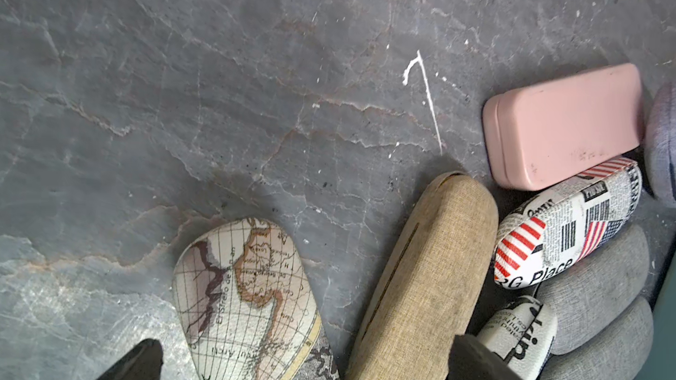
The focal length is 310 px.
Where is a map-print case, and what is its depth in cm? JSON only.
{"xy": [264, 328], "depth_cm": 14.4}
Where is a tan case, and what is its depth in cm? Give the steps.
Position in the image: (418, 304)
Endpoints: (374, 291), (464, 328)
Size in pixels = √((464 - 374)² + (328 - 291)²) = 97 px
Physical size ≈ 5.7 cm
Depth = focal length × physical size / size in pixels = 310 × 5.7 / 97 = 18.2 cm
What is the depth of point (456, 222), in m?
0.19
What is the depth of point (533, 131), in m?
0.22
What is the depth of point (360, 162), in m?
0.20
